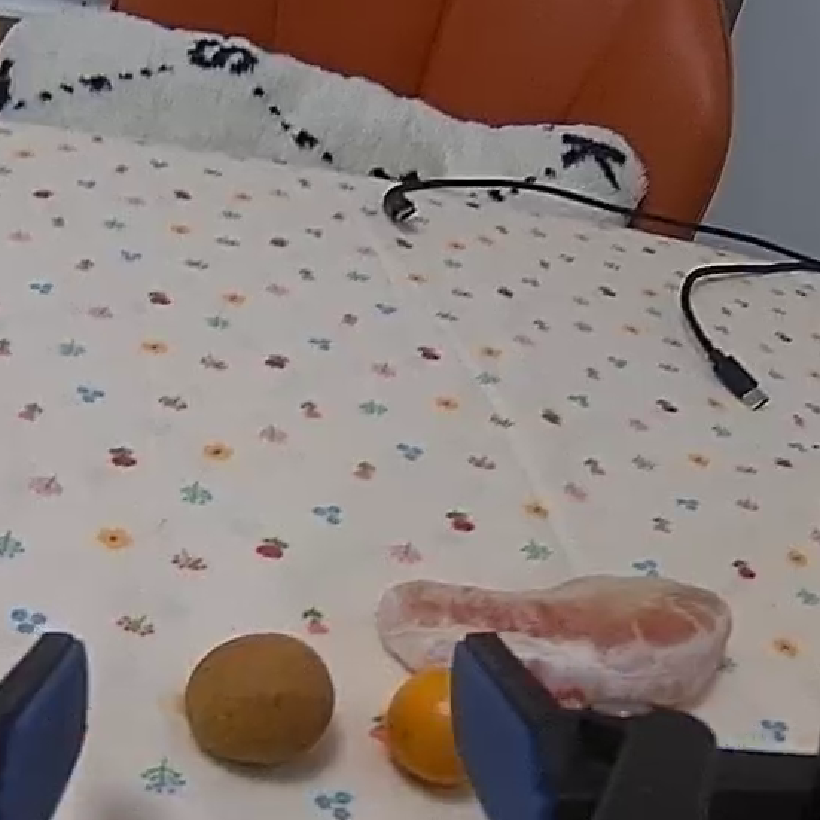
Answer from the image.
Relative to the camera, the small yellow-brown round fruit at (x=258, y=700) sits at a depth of 19.2 centimetres.
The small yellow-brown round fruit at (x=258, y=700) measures 2.7 centimetres across.
